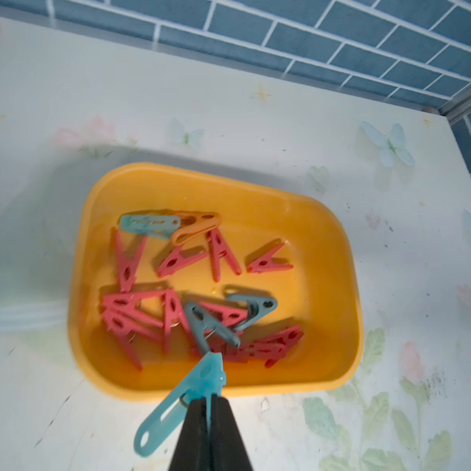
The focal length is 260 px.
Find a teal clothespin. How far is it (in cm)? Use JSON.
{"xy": [157, 226], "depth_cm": 25.8}
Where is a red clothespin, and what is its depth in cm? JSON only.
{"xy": [220, 249], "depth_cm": 27.6}
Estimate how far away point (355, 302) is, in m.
0.249
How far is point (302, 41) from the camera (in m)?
0.392
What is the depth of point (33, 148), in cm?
24.9
